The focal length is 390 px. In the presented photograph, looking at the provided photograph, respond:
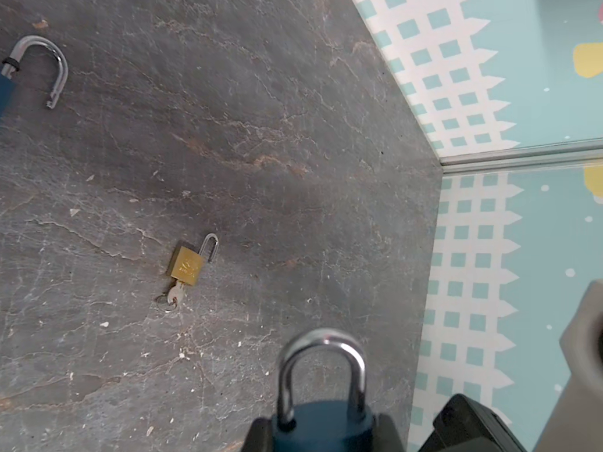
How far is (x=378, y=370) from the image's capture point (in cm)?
60.8

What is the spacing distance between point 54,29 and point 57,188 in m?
0.097

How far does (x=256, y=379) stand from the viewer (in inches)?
15.66

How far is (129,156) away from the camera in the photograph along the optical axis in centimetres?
29.6

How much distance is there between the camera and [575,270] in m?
0.685

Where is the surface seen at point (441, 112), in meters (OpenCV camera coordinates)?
(0.286, -0.216, 0.777)

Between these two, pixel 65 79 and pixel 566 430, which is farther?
pixel 65 79

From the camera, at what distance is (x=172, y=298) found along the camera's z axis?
0.317 m

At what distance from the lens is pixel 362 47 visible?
581 millimetres

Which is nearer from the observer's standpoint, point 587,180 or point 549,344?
point 549,344

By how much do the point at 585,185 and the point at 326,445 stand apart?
858mm

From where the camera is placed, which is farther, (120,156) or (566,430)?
(120,156)

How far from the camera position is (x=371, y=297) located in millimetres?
595

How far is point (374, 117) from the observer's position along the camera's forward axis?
60.8 cm

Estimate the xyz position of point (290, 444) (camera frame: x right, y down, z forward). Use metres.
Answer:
(-0.002, 0.044, 0.085)

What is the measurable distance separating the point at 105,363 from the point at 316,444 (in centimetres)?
24.8

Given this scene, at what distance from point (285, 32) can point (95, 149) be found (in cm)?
25.7
